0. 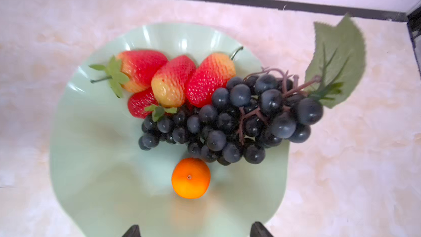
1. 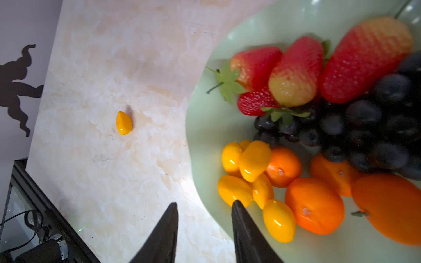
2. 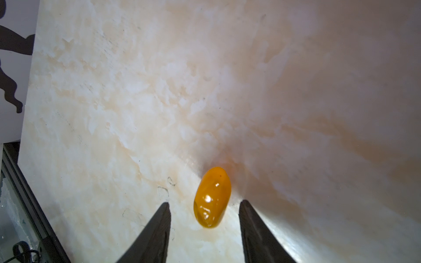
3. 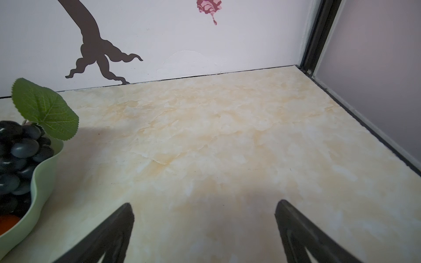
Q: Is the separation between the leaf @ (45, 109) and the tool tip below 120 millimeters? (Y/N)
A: N
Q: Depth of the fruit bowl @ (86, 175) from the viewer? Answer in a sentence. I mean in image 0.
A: Measured from the camera, the fruit bowl @ (86, 175) is 165 millimeters away.
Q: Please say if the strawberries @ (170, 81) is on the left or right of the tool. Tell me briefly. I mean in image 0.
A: The strawberries @ (170, 81) are positioned to the gripper's left.
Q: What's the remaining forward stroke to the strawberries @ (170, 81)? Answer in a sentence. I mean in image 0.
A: Along where the gripper points, the separation between its tips and the strawberries @ (170, 81) is 111 millimeters.
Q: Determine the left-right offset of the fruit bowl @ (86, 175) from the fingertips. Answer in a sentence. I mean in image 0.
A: The arm's lateral step to align the jaws with the fruit bowl @ (86, 175) is 105 millimeters left.
